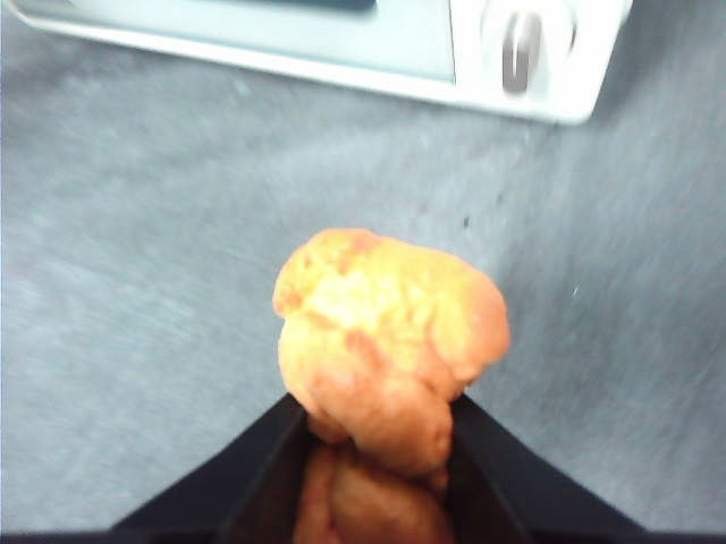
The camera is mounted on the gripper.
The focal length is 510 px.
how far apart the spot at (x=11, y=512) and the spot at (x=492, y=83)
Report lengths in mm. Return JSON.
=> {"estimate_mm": 322}
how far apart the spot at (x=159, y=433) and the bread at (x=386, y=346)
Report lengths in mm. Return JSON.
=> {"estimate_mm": 213}
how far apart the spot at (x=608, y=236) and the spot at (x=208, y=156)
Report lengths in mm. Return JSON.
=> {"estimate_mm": 231}
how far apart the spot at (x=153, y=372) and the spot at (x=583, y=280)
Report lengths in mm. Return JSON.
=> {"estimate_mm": 225}
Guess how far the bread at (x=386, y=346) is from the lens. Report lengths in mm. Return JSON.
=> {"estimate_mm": 94}
